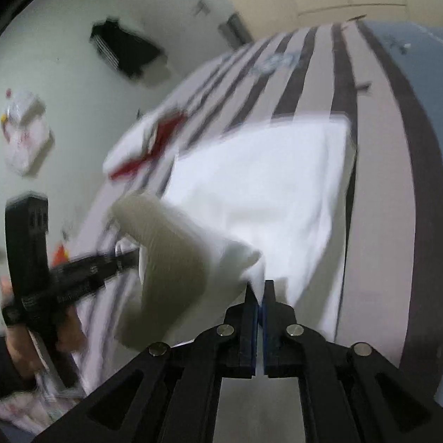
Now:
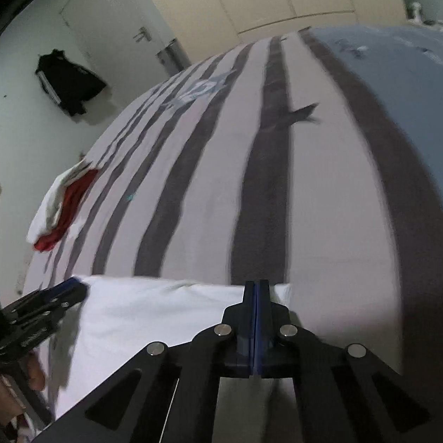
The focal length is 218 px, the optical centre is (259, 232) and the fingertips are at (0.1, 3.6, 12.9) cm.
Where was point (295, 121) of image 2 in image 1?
[359, 93]
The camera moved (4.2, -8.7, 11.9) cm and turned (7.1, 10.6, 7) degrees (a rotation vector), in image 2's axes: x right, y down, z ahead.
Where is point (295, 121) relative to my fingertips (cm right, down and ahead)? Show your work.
Same point in image 1: (359, 93)
Lens distortion: too large to triangulate
Depth by eye ≈ 20.1 cm
Right of the camera ≈ 3.7 cm
Down from the camera ≈ -11.4 cm
Offset = (right, down, depth) - fingertips = (3.7, -11.4, 20.1) - (0.1, 3.6, 12.9) = (3.6, -15.0, 7.2) cm
Between the fingers? no
